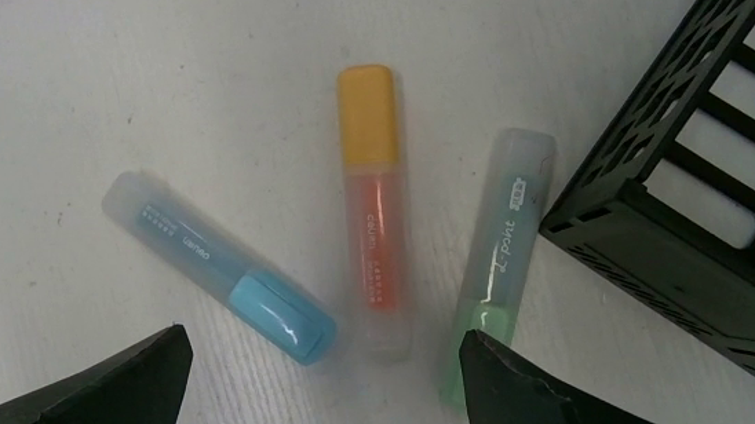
[request] After swapping the positions of the blue highlighter seen at (218, 269) and the orange highlighter seen at (371, 212) in an editor, which side of the orange highlighter seen at (371, 212) is the blue highlighter seen at (218, 269) on, left or right?
[reply] right
[request] Which side of the image centre is crowded by the blue highlighter seen at (218, 269), left or right?
[reply] left
[request] If this photo were flipped horizontally, left to right, would the pale green highlighter seen at (498, 253) be on the left or right side of the orange highlighter seen at (371, 212)?
[reply] left
[request] Suppose the pale green highlighter seen at (498, 253) is slid to the right in the camera's view while the gripper stays still. Relative to the gripper, is the pale green highlighter seen at (498, 253) moving toward it or away from it?
[reply] away from it
